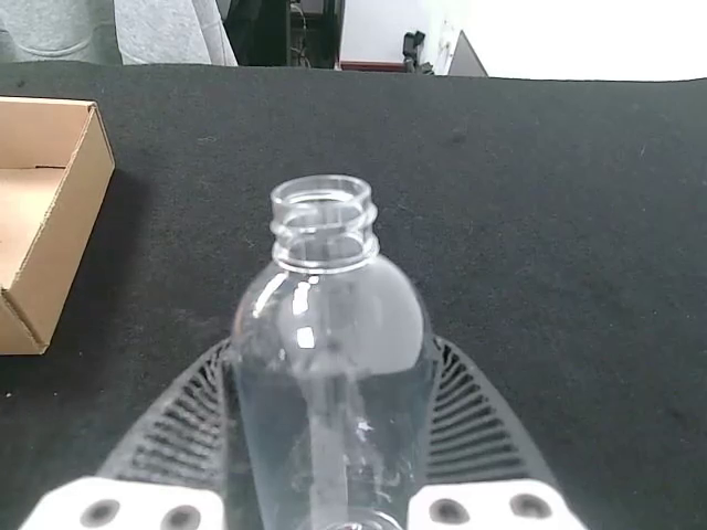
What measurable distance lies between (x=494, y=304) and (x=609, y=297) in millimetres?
69

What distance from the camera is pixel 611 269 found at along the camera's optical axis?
309mm

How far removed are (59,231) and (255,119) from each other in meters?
0.180

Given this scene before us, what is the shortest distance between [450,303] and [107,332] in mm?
186

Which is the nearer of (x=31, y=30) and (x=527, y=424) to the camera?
(x=527, y=424)

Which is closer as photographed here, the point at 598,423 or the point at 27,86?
the point at 598,423

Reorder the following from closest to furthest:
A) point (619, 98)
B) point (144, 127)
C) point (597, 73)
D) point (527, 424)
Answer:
point (527, 424) < point (144, 127) < point (619, 98) < point (597, 73)

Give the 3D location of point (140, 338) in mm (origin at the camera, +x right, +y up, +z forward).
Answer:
(-107, -41, 261)

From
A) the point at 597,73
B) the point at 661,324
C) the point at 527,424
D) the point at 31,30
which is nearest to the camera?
the point at 527,424

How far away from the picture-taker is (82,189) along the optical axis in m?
0.296

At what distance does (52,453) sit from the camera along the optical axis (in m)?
0.222

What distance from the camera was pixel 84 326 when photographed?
26.4 centimetres

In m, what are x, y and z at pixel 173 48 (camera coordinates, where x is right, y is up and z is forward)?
(-0.218, 0.267, 0.634)

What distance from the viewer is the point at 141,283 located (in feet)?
0.931

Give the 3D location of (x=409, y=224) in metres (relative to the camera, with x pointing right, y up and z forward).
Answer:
(0.041, 0.023, 0.325)

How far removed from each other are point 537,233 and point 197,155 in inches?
9.50

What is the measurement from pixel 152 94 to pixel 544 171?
12.30 inches

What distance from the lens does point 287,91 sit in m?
0.421

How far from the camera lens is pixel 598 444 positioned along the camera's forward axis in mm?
238

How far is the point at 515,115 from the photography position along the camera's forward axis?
41.4 cm

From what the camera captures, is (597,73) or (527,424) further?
(597,73)

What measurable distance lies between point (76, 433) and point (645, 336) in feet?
0.966

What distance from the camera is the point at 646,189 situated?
36.0 centimetres
